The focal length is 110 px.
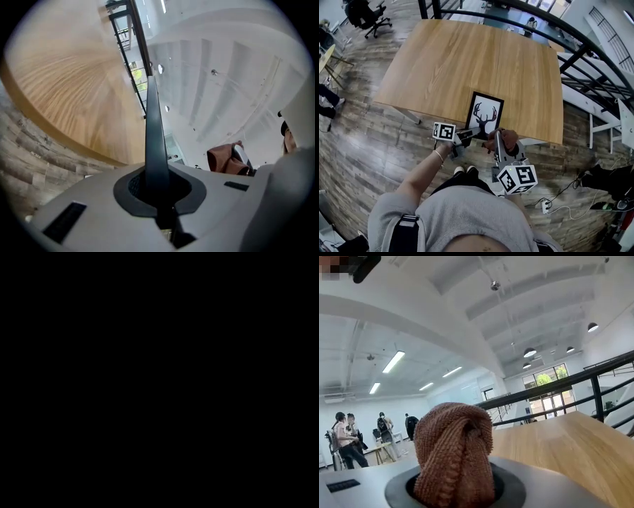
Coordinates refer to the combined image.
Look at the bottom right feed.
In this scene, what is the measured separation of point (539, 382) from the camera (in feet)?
24.08

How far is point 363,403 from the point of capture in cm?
394.5

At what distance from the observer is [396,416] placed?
5443 mm

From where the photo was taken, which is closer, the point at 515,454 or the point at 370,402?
the point at 515,454

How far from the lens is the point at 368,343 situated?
7.684ft

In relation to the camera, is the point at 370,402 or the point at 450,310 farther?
the point at 370,402

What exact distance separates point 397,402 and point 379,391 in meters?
1.47

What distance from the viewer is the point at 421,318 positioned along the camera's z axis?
128.6 centimetres

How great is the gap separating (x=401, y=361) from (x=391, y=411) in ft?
12.12

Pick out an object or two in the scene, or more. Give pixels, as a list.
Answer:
- cloth (452, 450)

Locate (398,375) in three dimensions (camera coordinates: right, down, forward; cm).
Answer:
(-427.3, -49.0, 500.0)

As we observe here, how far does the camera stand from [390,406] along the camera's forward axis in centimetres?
534.3

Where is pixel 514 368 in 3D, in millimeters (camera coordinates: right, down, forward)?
(2743, -984, 7672)

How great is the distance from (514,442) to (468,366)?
21.270 ft

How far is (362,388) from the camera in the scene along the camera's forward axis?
12.720 feet

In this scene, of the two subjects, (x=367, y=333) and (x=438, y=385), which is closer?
(x=367, y=333)

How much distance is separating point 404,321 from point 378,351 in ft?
10.81

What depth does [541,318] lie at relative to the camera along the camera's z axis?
4202 millimetres
